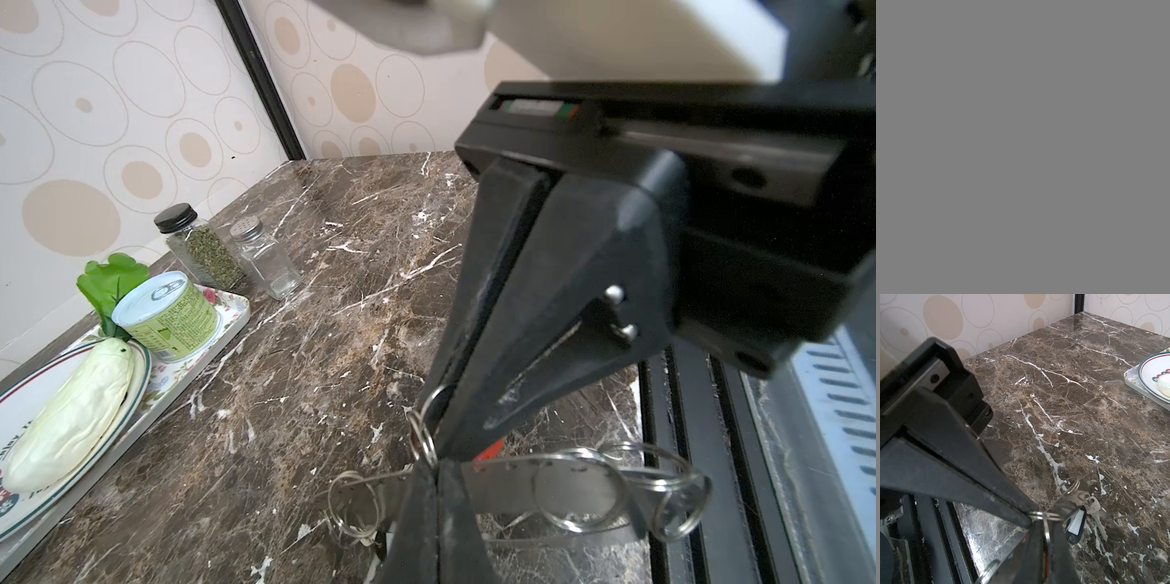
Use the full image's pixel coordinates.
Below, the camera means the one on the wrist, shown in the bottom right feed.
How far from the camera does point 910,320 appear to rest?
493 millimetres

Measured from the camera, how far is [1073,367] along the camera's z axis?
0.433 metres

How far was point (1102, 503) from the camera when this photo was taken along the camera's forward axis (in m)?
0.222

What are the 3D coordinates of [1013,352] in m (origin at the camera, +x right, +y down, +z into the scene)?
(-0.033, -0.267, 0.540)

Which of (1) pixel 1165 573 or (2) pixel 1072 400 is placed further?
(2) pixel 1072 400

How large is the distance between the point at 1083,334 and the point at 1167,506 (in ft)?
1.809

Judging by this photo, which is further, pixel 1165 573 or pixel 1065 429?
pixel 1065 429

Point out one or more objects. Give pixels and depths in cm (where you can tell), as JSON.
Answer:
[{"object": "split ring", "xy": [1046, 516]}, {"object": "black-tagged key", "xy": [1075, 524]}, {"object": "silver key", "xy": [1095, 513], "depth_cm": 21.7}]

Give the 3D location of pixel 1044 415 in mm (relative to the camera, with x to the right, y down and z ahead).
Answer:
(44, -47, 347)

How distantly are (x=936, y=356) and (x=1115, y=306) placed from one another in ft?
2.463

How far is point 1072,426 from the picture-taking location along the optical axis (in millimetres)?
315

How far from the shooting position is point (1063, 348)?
0.502 m

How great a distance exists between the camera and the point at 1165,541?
0.594 ft

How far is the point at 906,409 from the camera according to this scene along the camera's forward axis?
0.293 ft

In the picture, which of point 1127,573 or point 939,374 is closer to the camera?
point 939,374

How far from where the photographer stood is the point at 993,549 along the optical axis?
0.730 feet

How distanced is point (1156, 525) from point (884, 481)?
0.274 metres

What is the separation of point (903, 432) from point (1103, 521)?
23.2cm
